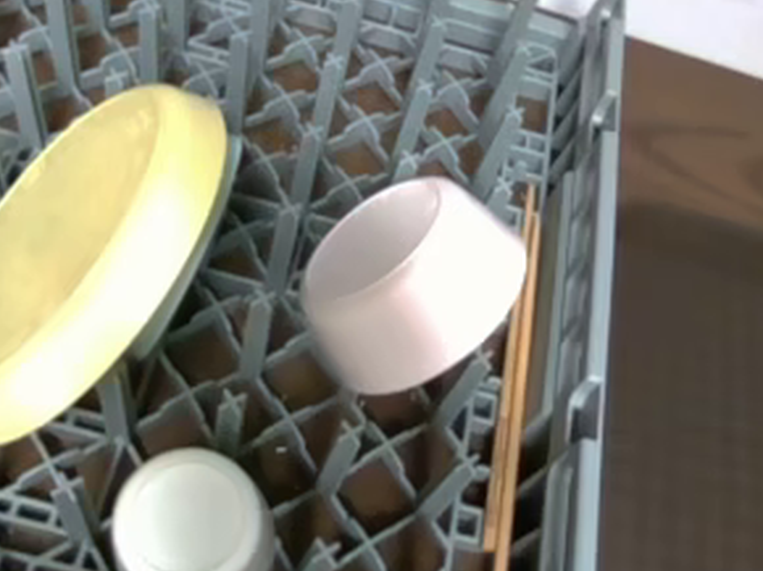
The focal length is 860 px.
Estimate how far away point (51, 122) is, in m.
0.52
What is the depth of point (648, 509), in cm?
47.9
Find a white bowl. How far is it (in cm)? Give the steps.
Pixel: (419, 261)
Edges: (331, 361), (484, 208)
Span in pixels = √((484 - 331)² + (361 - 208)²) = 216 px
True span ≈ 10.3 cm
Depth = focal length · true span / span in pixels = 860 · 10.3 / 216 = 41.0 cm
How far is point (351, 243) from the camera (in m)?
0.43
